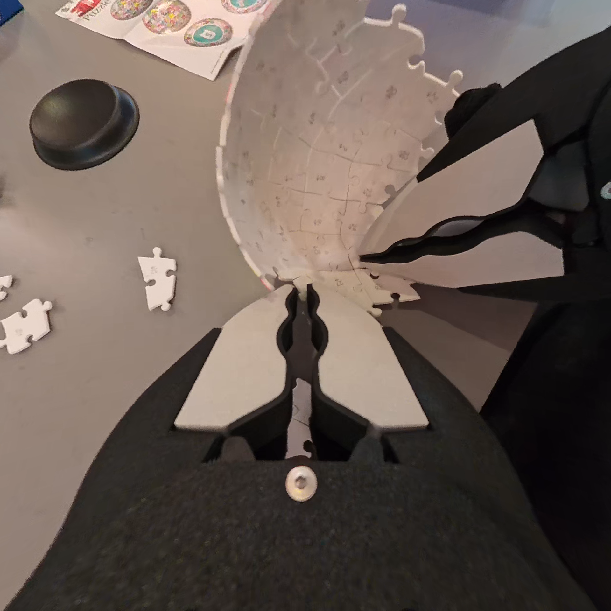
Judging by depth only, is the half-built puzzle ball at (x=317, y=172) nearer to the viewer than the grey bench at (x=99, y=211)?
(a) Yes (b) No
a
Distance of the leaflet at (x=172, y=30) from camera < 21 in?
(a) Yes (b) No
a
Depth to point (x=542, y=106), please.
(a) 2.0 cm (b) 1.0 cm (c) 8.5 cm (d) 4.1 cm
c
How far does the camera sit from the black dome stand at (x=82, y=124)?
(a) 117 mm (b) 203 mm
b
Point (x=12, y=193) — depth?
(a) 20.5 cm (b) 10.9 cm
a
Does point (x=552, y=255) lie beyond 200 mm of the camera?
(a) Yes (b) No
b
